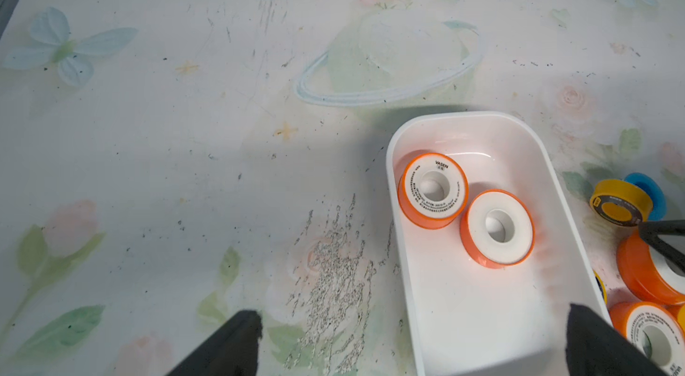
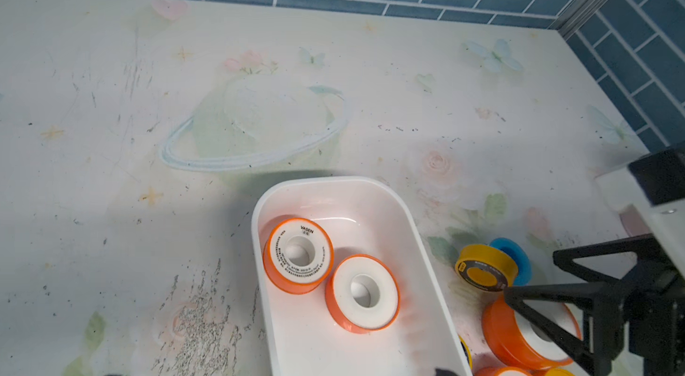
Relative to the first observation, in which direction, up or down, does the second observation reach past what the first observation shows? up
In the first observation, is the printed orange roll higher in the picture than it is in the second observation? yes
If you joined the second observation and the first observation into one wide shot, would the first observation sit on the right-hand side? no
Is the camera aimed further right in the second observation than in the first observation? yes
